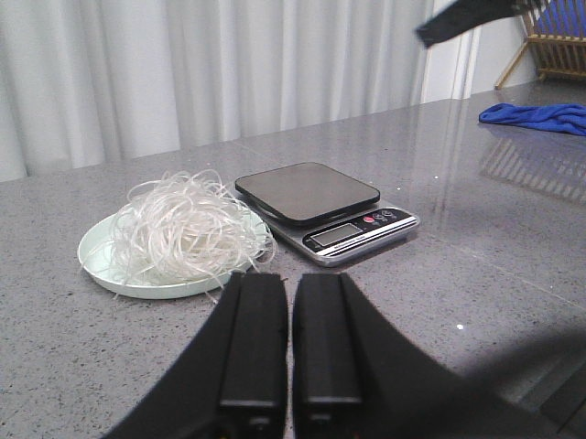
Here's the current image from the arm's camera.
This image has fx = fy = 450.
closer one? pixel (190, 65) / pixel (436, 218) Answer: Pixel (436, 218)
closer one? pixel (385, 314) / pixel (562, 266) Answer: Pixel (385, 314)
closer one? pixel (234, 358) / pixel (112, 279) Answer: Pixel (234, 358)
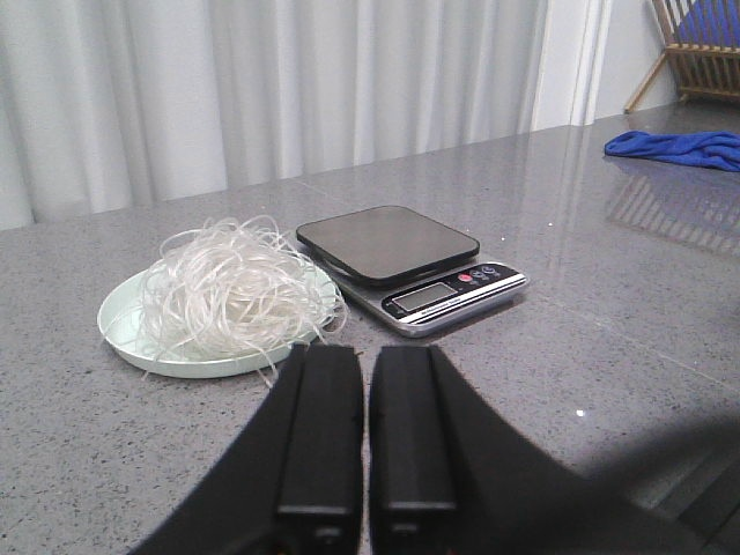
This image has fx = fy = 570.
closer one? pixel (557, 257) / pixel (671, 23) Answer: Pixel (557, 257)
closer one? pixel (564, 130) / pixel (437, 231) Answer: Pixel (437, 231)
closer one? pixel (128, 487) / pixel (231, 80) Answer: Pixel (128, 487)
